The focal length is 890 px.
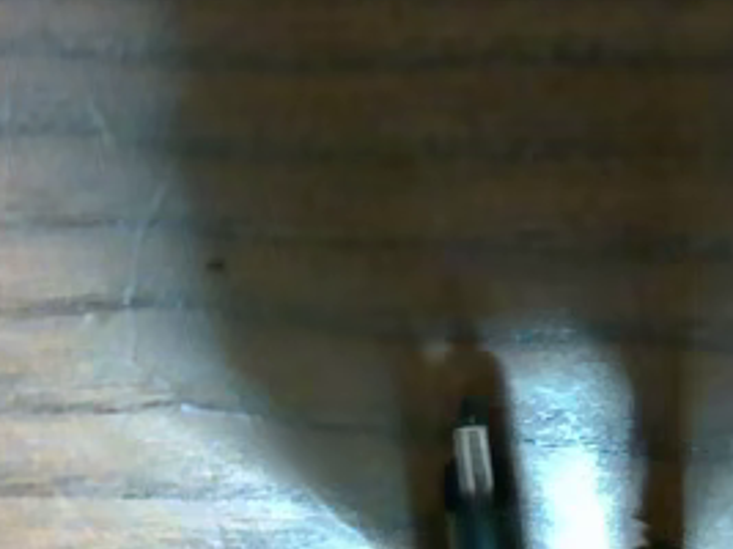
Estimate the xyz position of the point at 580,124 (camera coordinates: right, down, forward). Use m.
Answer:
(0.016, -0.011, 0.066)

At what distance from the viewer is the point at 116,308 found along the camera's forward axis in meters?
0.080

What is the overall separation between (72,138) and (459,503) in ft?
0.150

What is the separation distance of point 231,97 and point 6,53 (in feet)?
0.052

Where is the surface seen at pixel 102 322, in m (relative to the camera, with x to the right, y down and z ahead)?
(-0.022, 0.004, 0.081)

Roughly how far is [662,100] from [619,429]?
1.22 inches

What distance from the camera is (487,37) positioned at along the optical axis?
0.209 feet

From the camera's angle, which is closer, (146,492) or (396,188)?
(396,188)

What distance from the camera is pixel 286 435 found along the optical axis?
3.33 inches

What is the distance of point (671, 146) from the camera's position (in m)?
0.065

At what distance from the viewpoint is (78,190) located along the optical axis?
75 millimetres

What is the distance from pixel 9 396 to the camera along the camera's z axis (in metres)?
0.087

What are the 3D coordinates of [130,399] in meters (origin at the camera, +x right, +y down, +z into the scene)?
(-0.021, 0.011, 0.085)

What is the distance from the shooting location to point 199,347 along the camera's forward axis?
81 millimetres

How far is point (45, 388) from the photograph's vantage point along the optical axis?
86 millimetres

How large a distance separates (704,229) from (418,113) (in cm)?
2.4

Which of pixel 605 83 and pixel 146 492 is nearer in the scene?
pixel 605 83

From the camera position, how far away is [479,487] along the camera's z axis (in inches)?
3.24
